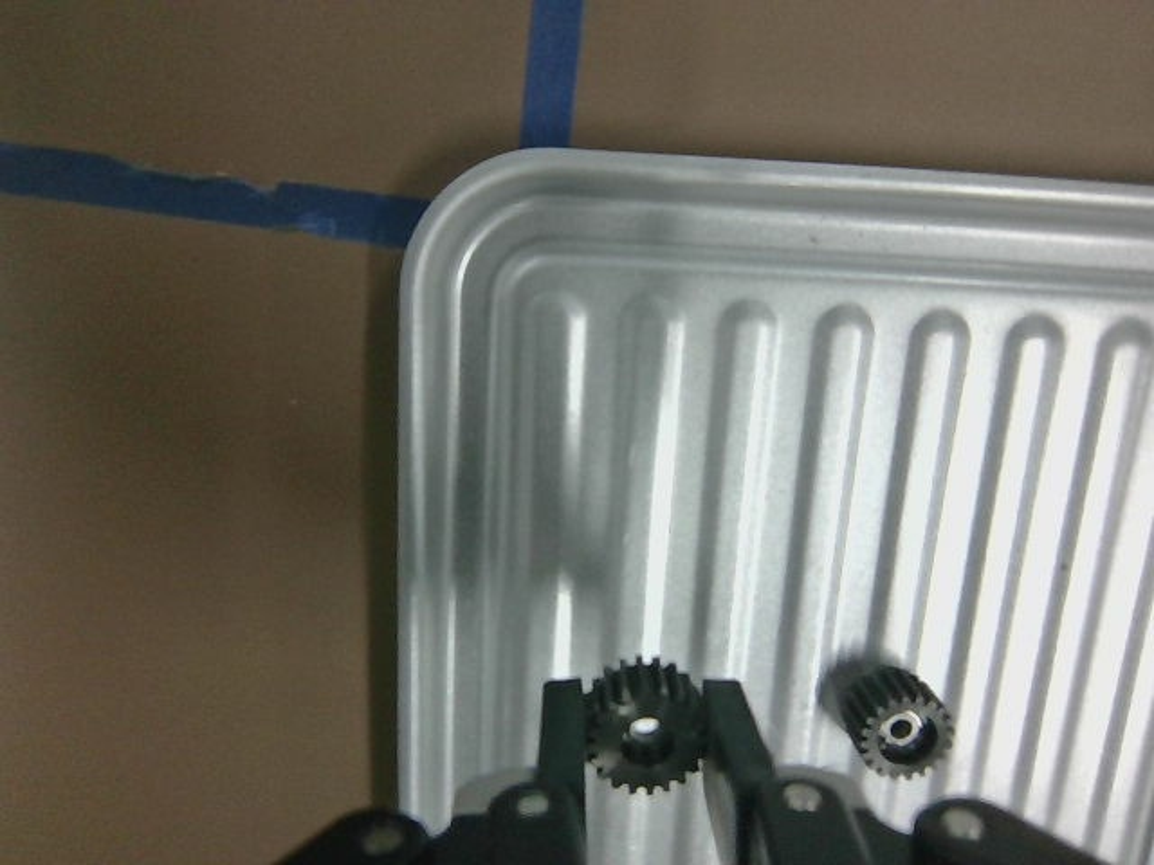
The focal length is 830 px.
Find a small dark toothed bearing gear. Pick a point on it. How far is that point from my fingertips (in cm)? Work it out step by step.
Where the fingertips would meet: pixel (644, 740), depth ≈ 16.0 cm
Small dark toothed bearing gear: pixel (642, 707), depth ≈ 14.6 cm
Forward = object depth - fingertip depth = 14.6 - 16.0 = -1.4 cm
Right of the fingertips ≈ -0.1 cm
Down from the fingertips ≈ -1.1 cm
Straight-line distance = sqrt(forward^2 + right^2 + down^2) = sqrt((-1.4)^2 + (-0.1)^2 + (-1.1)^2) = 1.8 cm
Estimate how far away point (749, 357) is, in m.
0.175
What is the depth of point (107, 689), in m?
0.190
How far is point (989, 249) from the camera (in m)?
0.171
